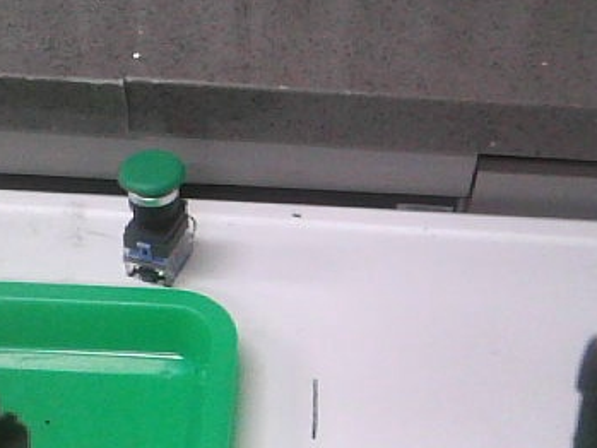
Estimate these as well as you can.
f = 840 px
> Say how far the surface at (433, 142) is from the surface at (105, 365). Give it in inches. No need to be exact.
9 inches.
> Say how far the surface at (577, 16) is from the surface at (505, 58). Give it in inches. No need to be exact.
4 inches.
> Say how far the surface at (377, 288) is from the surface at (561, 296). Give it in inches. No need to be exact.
4 inches.
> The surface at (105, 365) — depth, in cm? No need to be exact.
46 centimeters.
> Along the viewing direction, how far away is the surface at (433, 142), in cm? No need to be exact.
53 centimeters.
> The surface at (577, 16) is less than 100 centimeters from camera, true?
Yep.
